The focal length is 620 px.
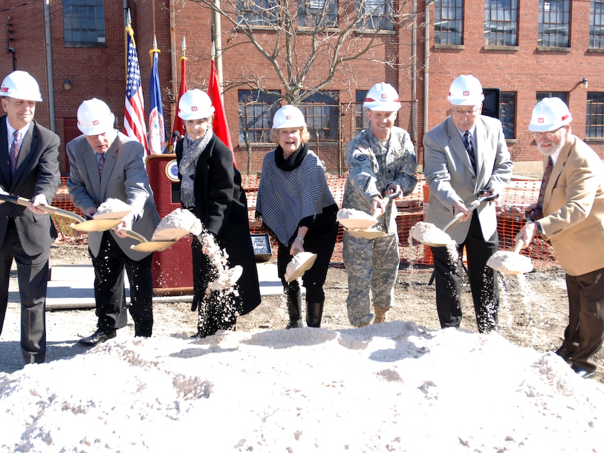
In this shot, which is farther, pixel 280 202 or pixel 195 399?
pixel 280 202

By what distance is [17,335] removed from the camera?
499 cm

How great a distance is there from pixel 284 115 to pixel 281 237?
34.7 inches

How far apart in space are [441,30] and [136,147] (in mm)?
18557

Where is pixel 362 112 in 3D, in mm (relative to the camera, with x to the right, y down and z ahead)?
(1935, -3653, 19936)

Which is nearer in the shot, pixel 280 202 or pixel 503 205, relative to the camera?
pixel 280 202

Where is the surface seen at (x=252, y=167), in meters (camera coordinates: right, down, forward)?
(-1.55, -1.85, 19.31)

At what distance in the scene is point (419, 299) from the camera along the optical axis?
6.36 metres

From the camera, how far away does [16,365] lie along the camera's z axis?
427cm

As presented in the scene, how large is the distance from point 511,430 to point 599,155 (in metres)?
23.3

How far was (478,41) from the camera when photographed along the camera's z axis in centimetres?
2115

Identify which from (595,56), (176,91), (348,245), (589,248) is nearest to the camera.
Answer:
(589,248)

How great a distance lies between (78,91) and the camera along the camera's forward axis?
20.5 metres

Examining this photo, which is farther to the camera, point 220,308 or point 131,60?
point 131,60

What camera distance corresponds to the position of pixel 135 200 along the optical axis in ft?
13.5

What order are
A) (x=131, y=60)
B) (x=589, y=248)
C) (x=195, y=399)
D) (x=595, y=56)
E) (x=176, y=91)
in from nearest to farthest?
(x=195, y=399) → (x=589, y=248) → (x=131, y=60) → (x=176, y=91) → (x=595, y=56)

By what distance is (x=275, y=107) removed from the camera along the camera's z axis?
18.9 meters

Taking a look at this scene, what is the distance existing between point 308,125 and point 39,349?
52.4 feet

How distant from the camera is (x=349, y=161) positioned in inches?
168

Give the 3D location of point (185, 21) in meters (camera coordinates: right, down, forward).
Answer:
(-3.42, -6.00, 18.10)

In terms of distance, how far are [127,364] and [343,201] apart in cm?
187

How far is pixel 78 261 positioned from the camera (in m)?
8.49

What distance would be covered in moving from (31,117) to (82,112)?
0.44m
